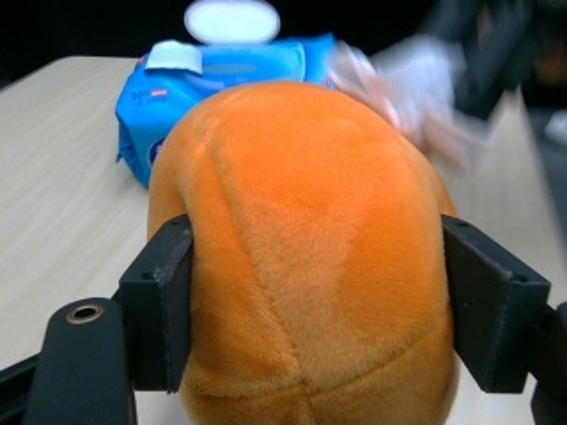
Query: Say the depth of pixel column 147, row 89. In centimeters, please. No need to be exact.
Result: 28 centimeters
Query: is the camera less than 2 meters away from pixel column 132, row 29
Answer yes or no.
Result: yes
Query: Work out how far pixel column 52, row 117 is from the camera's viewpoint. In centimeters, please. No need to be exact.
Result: 42 centimeters
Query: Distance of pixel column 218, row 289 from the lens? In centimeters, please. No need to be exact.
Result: 8 centimeters
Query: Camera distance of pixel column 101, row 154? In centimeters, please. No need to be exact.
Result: 35 centimeters
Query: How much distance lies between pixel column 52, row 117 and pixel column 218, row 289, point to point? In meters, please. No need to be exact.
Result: 0.43 meters
